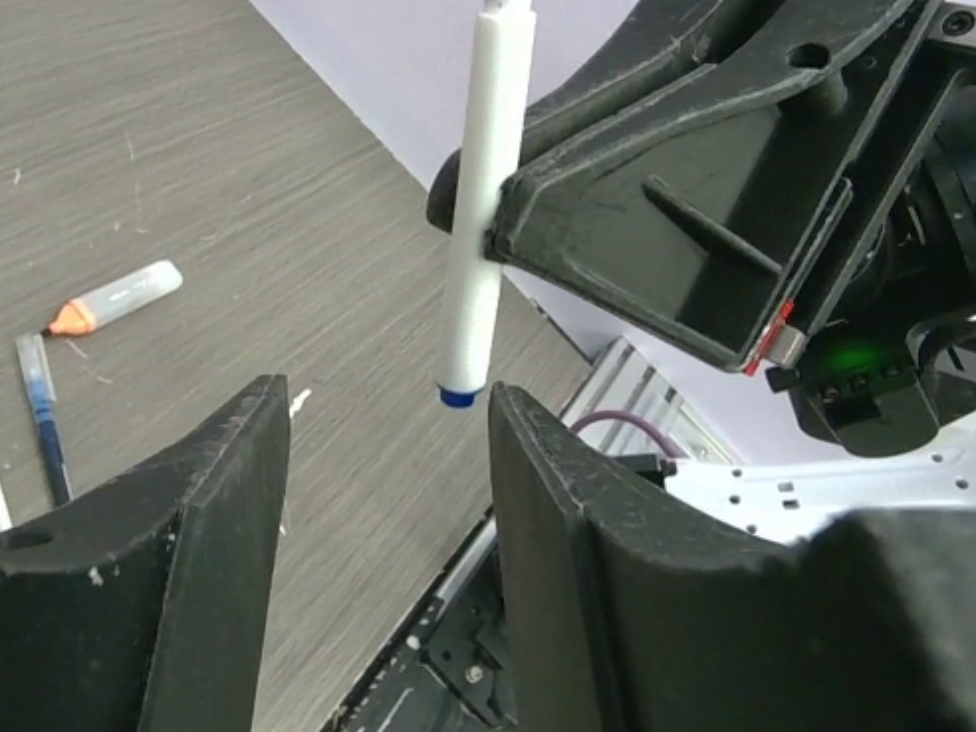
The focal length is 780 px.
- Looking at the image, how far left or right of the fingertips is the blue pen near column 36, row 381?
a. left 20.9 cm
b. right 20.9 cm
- a
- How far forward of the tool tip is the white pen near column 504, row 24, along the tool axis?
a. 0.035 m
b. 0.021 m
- b
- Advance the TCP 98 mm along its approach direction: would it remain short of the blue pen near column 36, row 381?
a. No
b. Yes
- b
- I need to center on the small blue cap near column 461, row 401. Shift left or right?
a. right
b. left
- a
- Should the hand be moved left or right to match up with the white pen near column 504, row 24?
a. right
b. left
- a
